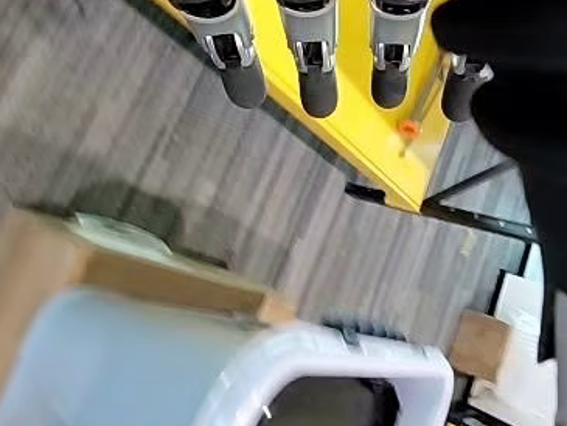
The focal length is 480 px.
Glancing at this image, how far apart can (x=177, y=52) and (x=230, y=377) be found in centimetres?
52.1

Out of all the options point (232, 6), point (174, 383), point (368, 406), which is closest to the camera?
point (232, 6)

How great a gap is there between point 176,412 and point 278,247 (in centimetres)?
60.2

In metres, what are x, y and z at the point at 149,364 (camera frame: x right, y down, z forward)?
(-0.090, 0.104, 0.351)

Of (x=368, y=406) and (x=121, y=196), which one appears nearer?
(x=368, y=406)

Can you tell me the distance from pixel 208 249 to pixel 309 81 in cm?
64.5

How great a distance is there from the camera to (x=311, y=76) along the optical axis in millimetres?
173

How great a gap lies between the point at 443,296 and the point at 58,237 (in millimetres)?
1263

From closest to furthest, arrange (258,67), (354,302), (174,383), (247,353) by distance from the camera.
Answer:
(258,67), (247,353), (174,383), (354,302)

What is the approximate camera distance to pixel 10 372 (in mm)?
464

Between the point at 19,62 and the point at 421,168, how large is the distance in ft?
1.999

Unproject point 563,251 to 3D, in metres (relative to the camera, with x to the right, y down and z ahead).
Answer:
(0.039, 0.005, 0.063)

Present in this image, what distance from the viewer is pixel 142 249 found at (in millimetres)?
600

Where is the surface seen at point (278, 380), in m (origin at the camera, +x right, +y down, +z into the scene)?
(-0.002, 0.096, 0.283)

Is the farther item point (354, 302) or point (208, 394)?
point (354, 302)

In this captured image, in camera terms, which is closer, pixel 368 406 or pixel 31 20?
pixel 368 406

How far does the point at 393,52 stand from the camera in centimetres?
16.1

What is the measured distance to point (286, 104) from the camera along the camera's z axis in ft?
2.038

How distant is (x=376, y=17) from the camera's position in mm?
147

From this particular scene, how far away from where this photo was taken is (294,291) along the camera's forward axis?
97.1cm

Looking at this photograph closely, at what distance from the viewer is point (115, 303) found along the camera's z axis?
0.439m

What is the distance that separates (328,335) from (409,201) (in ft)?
1.865

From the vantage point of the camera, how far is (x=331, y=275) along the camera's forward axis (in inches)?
41.15
